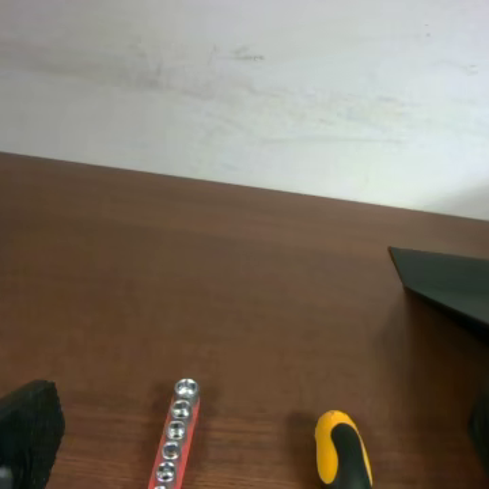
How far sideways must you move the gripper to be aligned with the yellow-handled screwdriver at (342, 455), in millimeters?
I'd say 39 mm right.
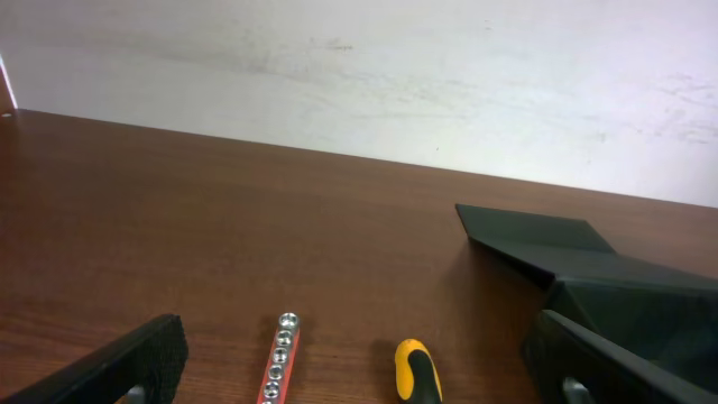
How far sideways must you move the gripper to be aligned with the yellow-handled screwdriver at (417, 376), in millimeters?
I'd say 39 mm right.
